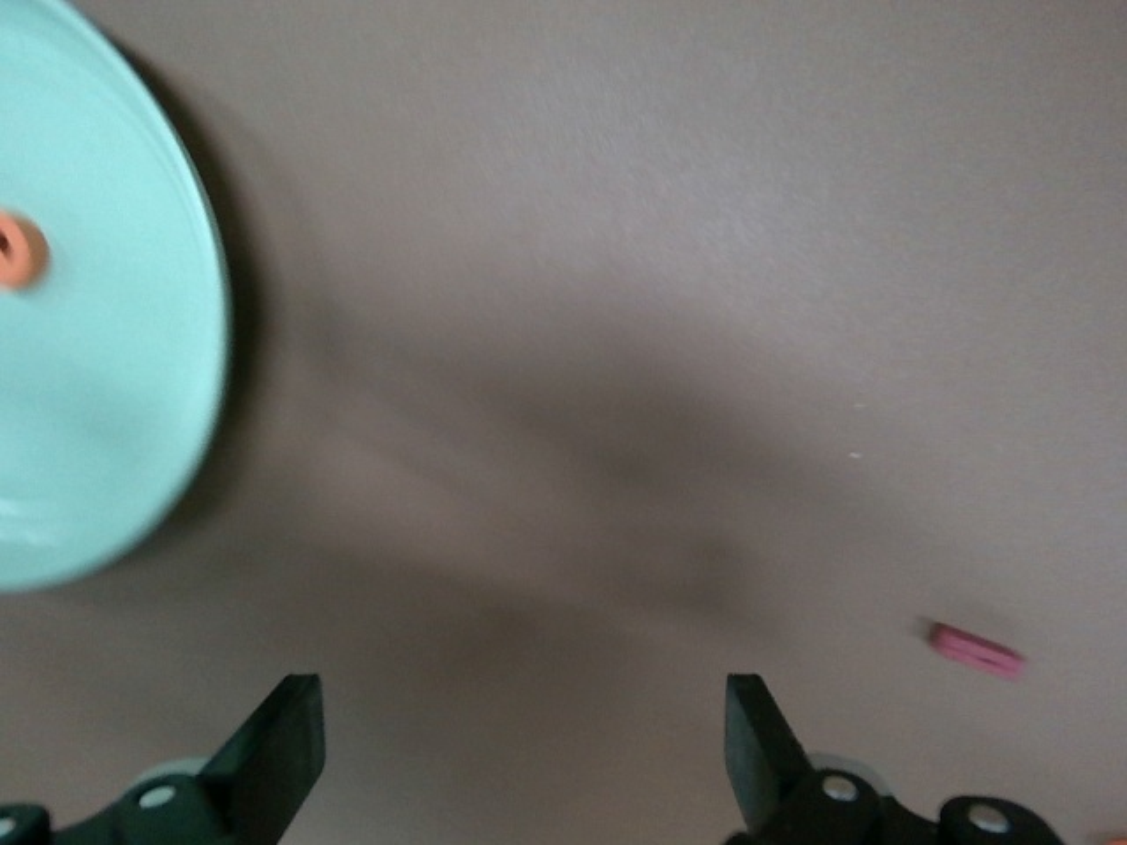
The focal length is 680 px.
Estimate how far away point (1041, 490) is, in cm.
21.1
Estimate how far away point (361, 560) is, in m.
0.241
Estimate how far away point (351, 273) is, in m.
0.218
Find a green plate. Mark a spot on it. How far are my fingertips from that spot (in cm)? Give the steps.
Where the fingertips would meet: at (526, 688), depth: about 16.4 cm
Green plate: at (115, 342), depth: about 22.5 cm
Ahead = object depth - fingertip depth = 22.5 - 16.4 = 6.1 cm
Right of the fingertips: about -14.1 cm
Down from the fingertips: about -9.1 cm
Straight-line distance = sqrt(ahead^2 + right^2 + down^2) = sqrt(6.1^2 + (-14.1)^2 + (-9.1)^2) = 17.9 cm
